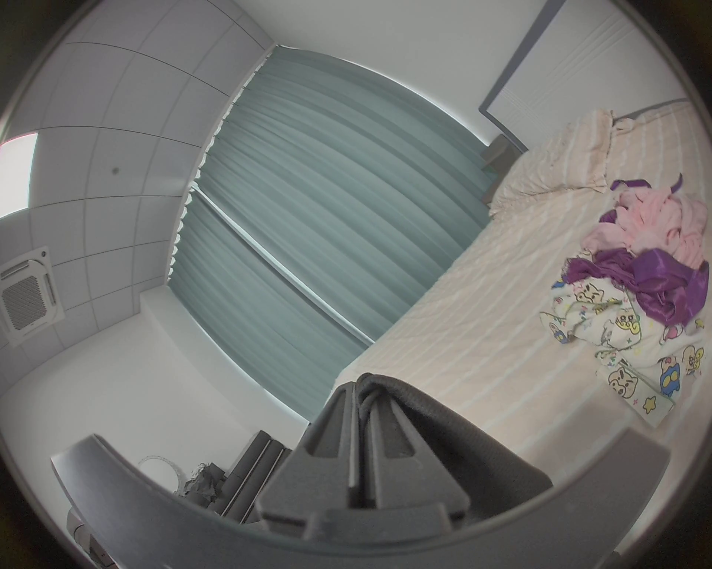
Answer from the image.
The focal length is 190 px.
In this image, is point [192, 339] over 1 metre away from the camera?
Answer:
yes
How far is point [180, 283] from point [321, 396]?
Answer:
around 2.39 metres
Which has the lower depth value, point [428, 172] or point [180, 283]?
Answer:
point [428, 172]
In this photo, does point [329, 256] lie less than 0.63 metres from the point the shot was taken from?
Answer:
no
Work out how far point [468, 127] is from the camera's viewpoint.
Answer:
around 1.01 metres
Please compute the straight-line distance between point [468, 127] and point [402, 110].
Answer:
around 0.50 metres
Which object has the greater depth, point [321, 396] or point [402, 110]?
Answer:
point [321, 396]
